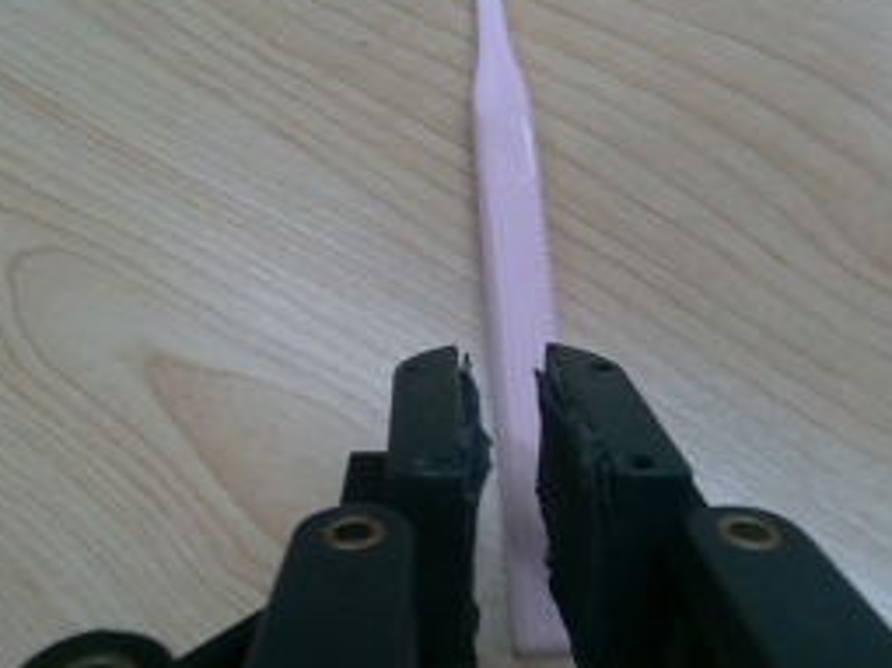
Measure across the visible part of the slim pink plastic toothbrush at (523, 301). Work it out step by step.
True size ≈ 1.3 cm
Endpoints: (487, 304), (553, 299)
Size in pixels = sqrt((553 - 487)^2 + (304 - 299)^2) = 66 px
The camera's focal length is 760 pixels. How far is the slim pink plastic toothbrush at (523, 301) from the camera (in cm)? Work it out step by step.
Depth = focal length * true size / size in pixels = 760 * 1.3 / 66 = 15.0 cm
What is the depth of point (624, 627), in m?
0.078
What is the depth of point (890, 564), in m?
0.119
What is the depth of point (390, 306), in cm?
14.7
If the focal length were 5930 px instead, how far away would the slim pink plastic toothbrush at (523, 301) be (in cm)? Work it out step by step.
Depth = focal length * true size / size in pixels = 5930 * 1.3 / 66 = 116.8 cm
